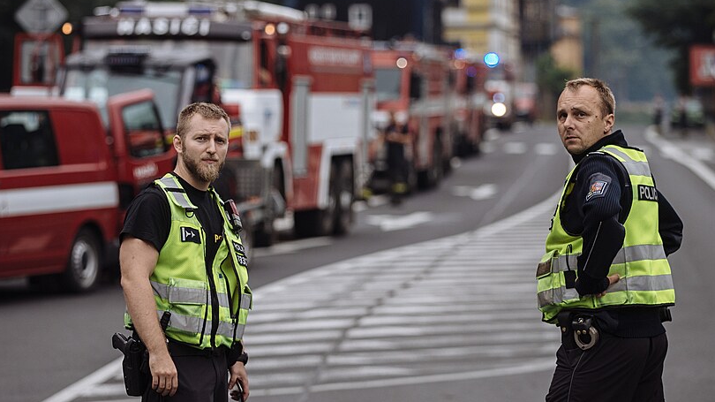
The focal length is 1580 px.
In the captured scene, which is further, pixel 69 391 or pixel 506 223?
pixel 506 223

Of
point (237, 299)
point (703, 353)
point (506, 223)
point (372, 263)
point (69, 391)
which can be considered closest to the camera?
point (237, 299)

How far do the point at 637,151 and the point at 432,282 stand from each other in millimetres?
11009

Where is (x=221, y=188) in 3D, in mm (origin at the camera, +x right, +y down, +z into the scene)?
(-544, -49, 6294)

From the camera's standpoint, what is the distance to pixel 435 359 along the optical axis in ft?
37.9

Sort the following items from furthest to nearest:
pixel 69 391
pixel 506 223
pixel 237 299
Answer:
pixel 506 223 > pixel 69 391 > pixel 237 299

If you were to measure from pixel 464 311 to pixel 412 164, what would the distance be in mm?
18193

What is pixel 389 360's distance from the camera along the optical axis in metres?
11.4

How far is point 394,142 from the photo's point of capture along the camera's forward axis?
31330 mm

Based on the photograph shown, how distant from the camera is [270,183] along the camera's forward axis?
64.9 ft

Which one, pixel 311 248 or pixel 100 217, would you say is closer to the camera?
pixel 100 217

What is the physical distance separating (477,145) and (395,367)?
40.1 m

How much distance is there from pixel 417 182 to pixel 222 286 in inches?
1186

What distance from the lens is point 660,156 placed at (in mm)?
47980

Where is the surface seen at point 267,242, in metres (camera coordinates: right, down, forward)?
(-1.17, 0.54, 20.69)

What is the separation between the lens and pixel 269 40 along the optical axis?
2019 centimetres

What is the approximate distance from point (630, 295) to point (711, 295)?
34.2 ft

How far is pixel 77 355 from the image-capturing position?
454 inches

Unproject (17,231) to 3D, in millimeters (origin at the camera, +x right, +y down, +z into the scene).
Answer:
(-3182, 289, 14727)

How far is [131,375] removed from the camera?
5402 millimetres

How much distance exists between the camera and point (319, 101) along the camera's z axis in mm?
22393

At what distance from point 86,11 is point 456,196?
24911mm

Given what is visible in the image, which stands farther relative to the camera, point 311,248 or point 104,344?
point 311,248
